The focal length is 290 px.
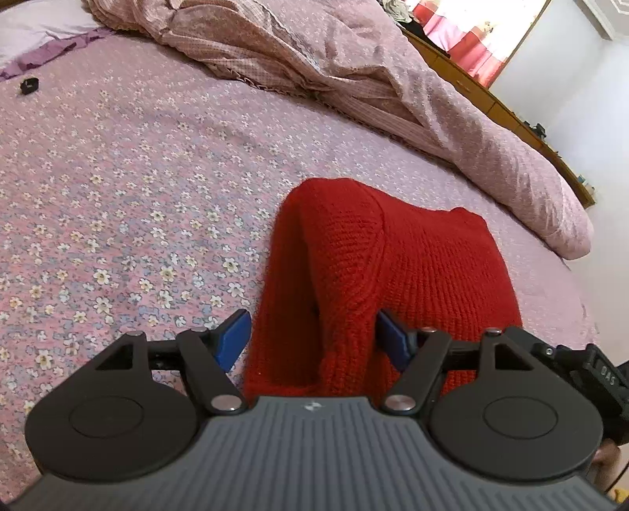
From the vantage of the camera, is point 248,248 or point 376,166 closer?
point 248,248

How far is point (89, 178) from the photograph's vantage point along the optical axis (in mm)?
189

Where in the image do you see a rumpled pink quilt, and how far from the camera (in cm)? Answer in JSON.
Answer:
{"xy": [354, 71], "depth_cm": 44.5}

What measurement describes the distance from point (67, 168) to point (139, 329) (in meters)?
0.17

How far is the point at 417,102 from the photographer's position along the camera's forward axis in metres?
0.49

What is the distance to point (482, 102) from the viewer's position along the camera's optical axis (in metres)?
1.89

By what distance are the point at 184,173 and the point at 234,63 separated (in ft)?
0.97

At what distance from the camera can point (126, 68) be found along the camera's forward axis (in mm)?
328

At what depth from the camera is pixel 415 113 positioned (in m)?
0.51

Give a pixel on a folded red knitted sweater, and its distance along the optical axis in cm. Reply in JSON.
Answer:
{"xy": [413, 267], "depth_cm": 17.1}

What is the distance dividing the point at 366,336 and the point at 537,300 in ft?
1.68

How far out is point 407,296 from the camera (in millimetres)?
156

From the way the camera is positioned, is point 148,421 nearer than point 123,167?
Yes

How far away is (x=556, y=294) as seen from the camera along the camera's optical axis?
1.678 feet

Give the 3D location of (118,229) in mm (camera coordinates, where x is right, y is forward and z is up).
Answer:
(-141, 178, 13)

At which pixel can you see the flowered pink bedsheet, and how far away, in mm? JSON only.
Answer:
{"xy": [118, 197], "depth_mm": 195}

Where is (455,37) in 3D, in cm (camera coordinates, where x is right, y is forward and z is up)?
(117.7, 177.1, 173.8)

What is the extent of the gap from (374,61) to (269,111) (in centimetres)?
22.0

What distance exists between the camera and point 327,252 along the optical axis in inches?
6.09

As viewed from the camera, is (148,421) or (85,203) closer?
(148,421)
